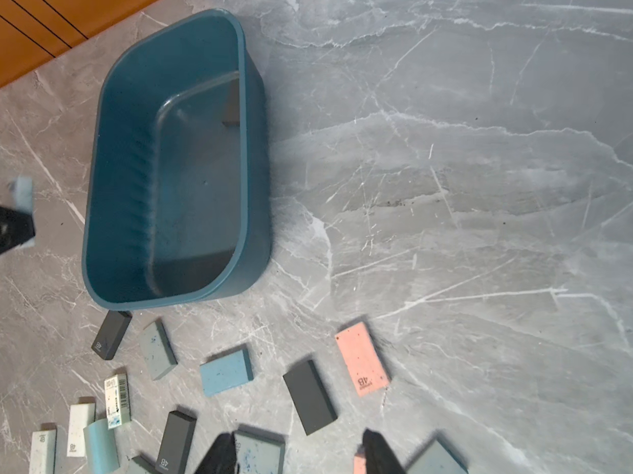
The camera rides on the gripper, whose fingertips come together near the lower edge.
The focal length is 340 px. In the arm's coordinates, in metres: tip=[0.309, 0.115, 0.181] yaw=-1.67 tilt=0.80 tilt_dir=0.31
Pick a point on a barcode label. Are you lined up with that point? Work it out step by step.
Barcode label: pixel (117, 400)
Going straight down, the gripper lands at: (390, 392)
Offset right in the image ≈ -0.247 m
Offset up in the image ≈ -0.018 m
Image right, in the arm's axes = (cos(yaw), sin(yaw)) = (cos(-1.67), sin(-1.67)) = (-0.099, -0.995)
Image up, in the arm's axes = (-sin(yaw), cos(yaw)) = (0.995, -0.099)
Move = offset right × image right + offset up × image up = -0.247 × (-0.099, -0.995) + (-0.018) × (0.995, -0.099) = (0.007, 0.248) m
Goal = tip + move = (0.309, 0.115) + (0.007, 0.248) = (0.316, 0.363) m
Length of the move = √(0.007² + 0.248²) = 0.248 m
Lined up (within 0.02 m)? 0.248 ≥ 0.02, so no
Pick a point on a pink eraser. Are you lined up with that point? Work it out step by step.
Pink eraser: pixel (362, 358)
Going straight down, the gripper lands at: (390, 392)
Offset right in the image ≈ -0.017 m
Offset up in the image ≈ 0.021 m
Image right, in the arm's axes = (cos(yaw), sin(yaw)) = (cos(-1.67), sin(-1.67)) = (-0.099, -0.995)
Image up, in the arm's axes = (-sin(yaw), cos(yaw)) = (0.995, -0.099)
Move = offset right × image right + offset up × image up = -0.017 × (-0.099, -0.995) + 0.021 × (0.995, -0.099) = (0.023, 0.015) m
Goal = tip + move = (0.309, 0.115) + (0.023, 0.015) = (0.332, 0.130) m
Length of the move = √(0.023² + 0.015²) = 0.027 m
Lined up (within 0.02 m)? 0.027 ≥ 0.02, so no
